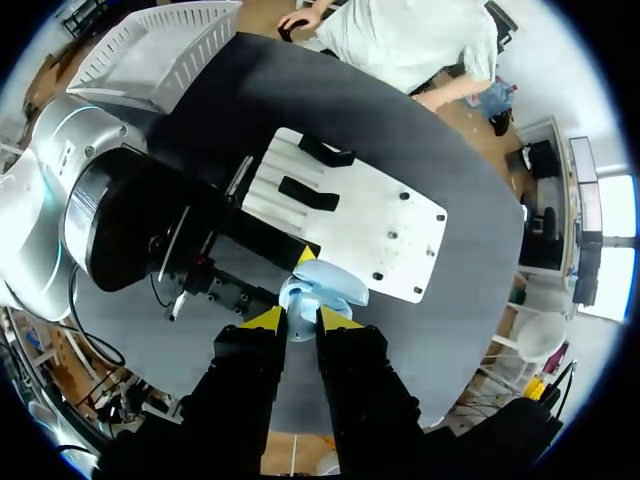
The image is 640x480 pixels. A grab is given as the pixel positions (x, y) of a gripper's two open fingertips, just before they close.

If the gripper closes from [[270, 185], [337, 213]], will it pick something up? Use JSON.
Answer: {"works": true}

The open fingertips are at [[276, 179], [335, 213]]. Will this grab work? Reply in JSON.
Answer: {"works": true}

